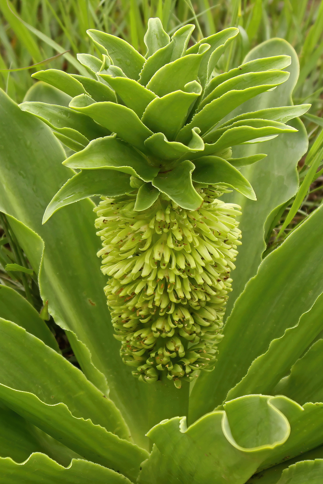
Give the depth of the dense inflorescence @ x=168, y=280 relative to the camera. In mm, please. 457 millimeters.
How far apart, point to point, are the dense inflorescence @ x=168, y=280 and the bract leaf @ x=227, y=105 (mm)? 119 millimeters.
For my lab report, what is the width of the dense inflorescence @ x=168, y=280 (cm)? 8.1 centimeters.
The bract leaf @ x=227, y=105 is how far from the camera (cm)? 42.6 centimeters.
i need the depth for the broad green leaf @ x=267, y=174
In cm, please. 61.6 centimeters.
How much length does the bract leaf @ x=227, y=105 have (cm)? 7.9 centimeters.
